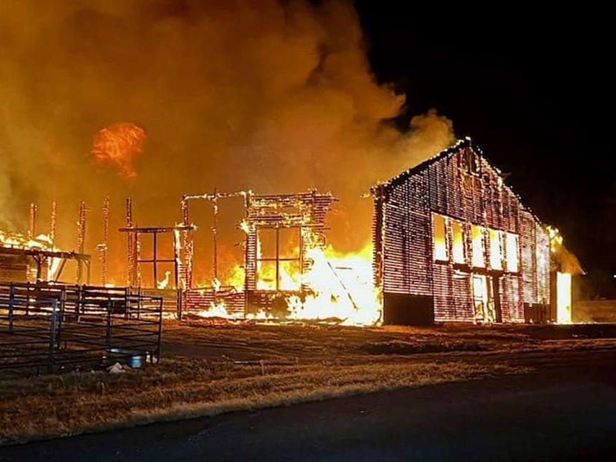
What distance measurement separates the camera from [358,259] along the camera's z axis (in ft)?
82.0

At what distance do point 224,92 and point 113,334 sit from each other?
17336mm

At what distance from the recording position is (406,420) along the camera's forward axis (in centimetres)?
827

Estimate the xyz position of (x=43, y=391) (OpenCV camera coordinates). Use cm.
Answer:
(-347, 211, 957)

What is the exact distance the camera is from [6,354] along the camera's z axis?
12.8 meters

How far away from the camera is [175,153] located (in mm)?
30871

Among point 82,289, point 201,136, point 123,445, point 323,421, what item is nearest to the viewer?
point 123,445

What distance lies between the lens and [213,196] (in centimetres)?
2801

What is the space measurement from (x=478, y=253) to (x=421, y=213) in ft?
18.0

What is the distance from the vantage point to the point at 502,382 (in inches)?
446

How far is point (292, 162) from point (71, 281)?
11.7m

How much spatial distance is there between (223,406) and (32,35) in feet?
102

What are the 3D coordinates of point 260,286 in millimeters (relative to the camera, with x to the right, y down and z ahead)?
(-1700, 1996, 26068)

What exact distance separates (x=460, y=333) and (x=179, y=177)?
13.3m

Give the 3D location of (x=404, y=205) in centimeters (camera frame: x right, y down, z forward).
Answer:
(341, -91, 2599)

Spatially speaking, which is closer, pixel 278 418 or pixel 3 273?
pixel 278 418

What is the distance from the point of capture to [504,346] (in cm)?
1922

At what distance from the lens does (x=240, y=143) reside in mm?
30077

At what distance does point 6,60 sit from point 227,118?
1201 centimetres

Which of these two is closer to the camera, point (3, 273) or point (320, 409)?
point (320, 409)

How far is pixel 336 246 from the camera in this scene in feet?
82.1

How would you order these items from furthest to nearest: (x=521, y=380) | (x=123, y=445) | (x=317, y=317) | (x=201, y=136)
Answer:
(x=201, y=136) → (x=317, y=317) → (x=521, y=380) → (x=123, y=445)

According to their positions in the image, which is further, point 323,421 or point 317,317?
point 317,317
